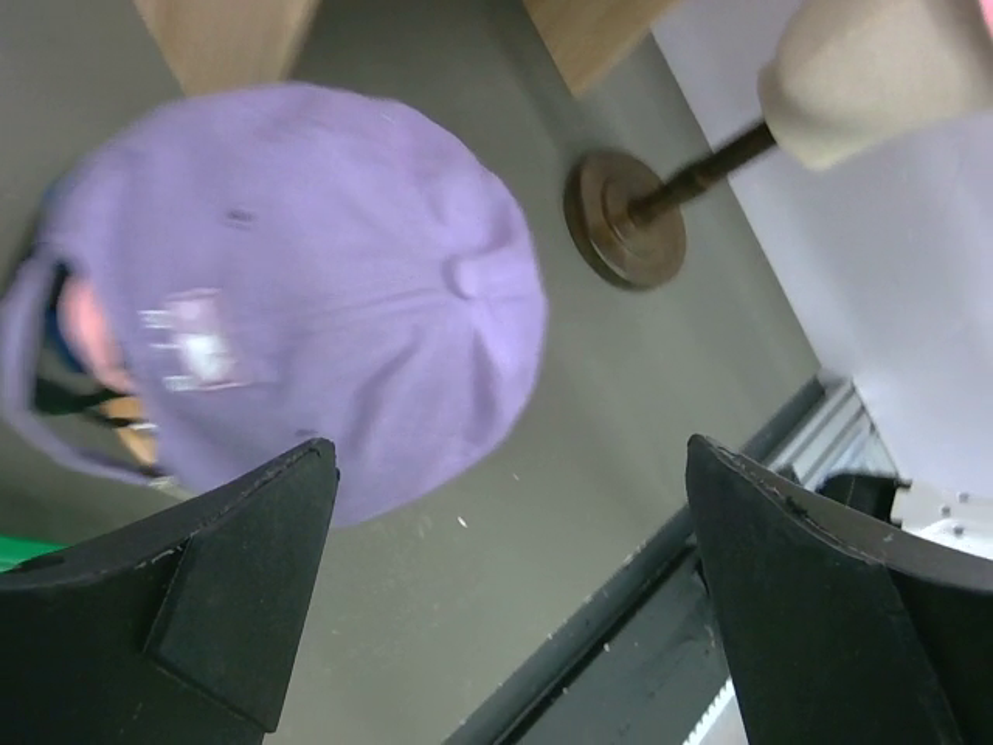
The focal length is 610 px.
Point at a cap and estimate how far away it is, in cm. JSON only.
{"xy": [307, 264], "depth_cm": 18.2}
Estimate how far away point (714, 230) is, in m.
0.740
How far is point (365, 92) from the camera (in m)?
0.511
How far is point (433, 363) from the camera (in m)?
0.203
